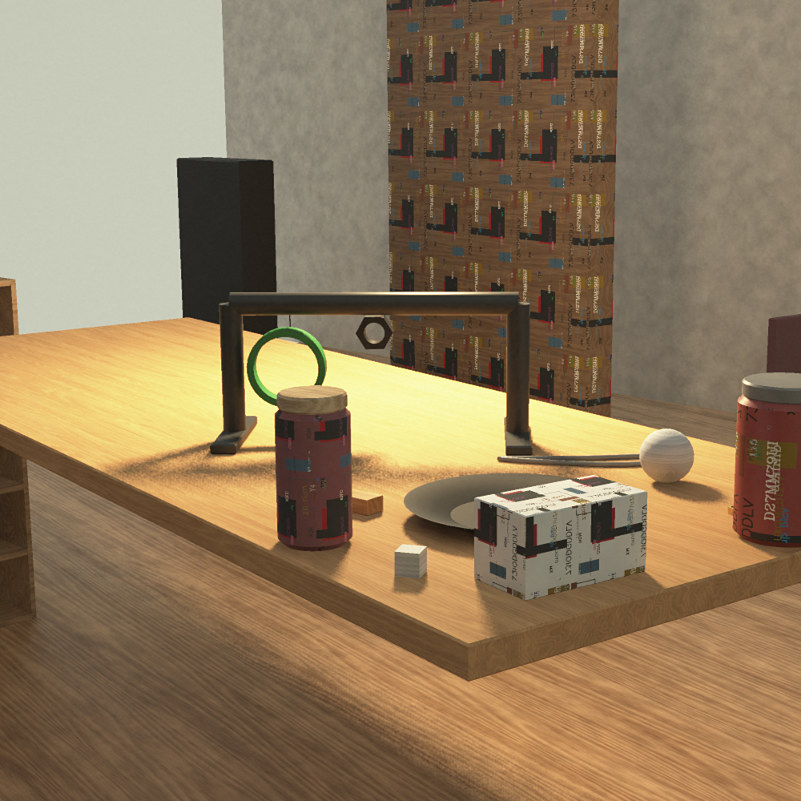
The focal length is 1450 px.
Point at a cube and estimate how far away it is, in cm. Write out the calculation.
Location: (410, 561)
Edges: (394, 561), (426, 561)
Size in pixels = 426 - 394 = 32 px
Real size ≈ 2.7 cm
Depth = focal length * real size / size in pixels = 1450 * 2.7 / 32 = 122.3 cm
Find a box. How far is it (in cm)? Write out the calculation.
Location: (559, 536)
Edges: (474, 554), (647, 520)
Size in pixels = sqrt((647 - 474)^2 + (554 - 520)^2) = 176 px
Real size ≈ 14.9 cm
Depth = focal length * real size / size in pixels = 1450 * 14.9 / 176 = 122.8 cm
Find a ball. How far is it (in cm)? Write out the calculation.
Location: (666, 456)
Edges: (647, 436), (685, 474)
Size in pixels = sqrt((685 - 647)^2 + (474 - 436)^2) = 54 px
Real size ≈ 5.5 cm
Depth = focal length * real size / size in pixels = 1450 * 5.5 / 54 = 147.7 cm
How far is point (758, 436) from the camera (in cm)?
128.3
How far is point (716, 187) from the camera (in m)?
4.895
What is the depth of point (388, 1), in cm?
397.5
